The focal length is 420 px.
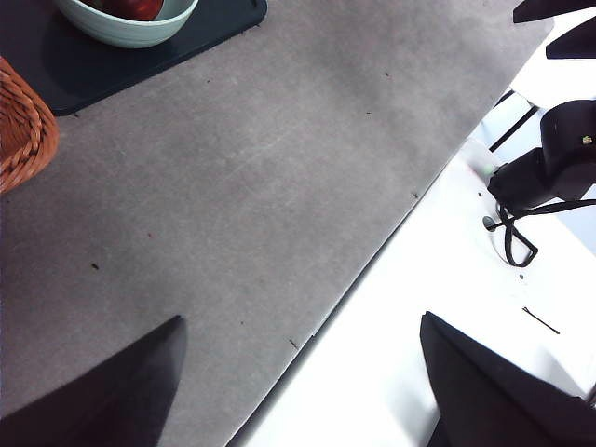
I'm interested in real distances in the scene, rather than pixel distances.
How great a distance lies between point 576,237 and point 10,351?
0.623m

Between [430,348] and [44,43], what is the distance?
36.8 cm

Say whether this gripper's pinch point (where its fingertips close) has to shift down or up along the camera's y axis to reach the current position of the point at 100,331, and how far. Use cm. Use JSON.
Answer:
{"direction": "down", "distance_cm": 4.1}

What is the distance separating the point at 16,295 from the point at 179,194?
13.0 cm

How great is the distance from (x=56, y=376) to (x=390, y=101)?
422 mm

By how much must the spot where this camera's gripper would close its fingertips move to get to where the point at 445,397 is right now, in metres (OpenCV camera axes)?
(0.033, 0.013, -0.019)

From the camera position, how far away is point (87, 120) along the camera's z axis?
13.00 inches

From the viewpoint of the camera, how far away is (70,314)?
27.8cm

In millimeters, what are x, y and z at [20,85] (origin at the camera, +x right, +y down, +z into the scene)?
(-172, -84, 255)

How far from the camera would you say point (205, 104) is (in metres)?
0.384

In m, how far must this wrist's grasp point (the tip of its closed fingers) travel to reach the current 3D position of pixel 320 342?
0.238

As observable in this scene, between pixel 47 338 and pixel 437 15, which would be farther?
pixel 437 15

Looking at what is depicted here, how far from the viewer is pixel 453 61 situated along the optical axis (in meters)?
0.591

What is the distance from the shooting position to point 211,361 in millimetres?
307

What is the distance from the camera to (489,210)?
19.77 inches

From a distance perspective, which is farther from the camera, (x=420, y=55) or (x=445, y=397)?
(x=420, y=55)

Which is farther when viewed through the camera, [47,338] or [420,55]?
[420,55]

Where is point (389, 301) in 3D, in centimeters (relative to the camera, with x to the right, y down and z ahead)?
(7.9, 7.2, 39.6)

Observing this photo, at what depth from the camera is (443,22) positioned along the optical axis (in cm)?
61.5

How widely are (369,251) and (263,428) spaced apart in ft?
0.596

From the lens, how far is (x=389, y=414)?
0.353 meters

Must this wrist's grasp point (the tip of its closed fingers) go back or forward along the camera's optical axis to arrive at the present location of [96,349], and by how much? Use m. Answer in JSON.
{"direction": "forward", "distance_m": 0.155}

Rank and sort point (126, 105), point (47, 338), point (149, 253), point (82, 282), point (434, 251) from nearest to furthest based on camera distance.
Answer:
point (47, 338) → point (82, 282) → point (149, 253) → point (126, 105) → point (434, 251)

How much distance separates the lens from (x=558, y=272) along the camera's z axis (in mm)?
519

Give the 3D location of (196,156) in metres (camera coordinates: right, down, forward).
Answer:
(-0.092, -0.057, 0.361)

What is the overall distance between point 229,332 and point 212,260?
5.8cm

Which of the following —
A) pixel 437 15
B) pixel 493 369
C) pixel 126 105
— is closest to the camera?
pixel 493 369
